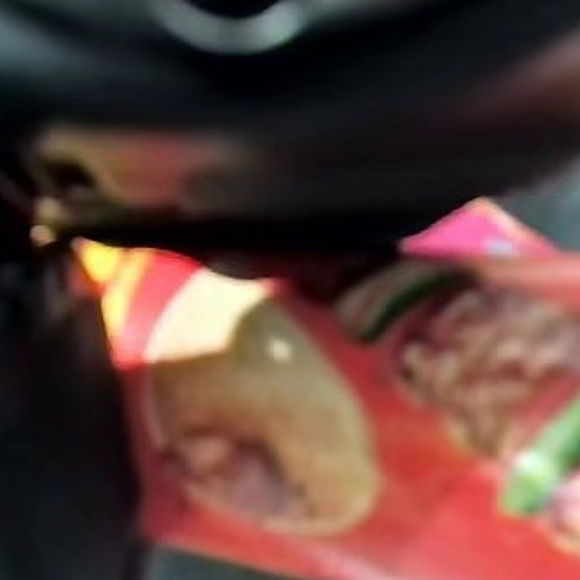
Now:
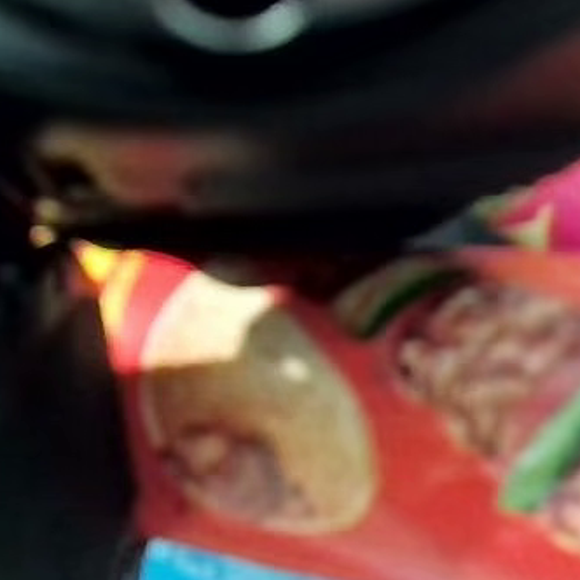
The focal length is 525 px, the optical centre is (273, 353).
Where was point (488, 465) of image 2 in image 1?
moved
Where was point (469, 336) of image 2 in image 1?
moved
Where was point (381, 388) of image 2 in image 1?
moved
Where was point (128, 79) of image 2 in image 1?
on the gripper
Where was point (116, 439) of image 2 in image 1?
on the gripper
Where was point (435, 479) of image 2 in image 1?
moved
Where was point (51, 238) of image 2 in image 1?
on the gripper
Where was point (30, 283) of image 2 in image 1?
on the gripper
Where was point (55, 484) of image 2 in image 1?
on the gripper
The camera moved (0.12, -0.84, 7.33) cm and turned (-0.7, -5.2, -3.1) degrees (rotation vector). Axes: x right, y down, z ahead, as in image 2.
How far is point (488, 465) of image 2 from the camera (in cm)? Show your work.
Match in image 1: it moved, so can't triangulate
Estimated depth ≈ 7.7 cm
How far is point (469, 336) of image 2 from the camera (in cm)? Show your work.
Match in image 1: it moved, so can't triangulate
Estimated depth ≈ 7.6 cm
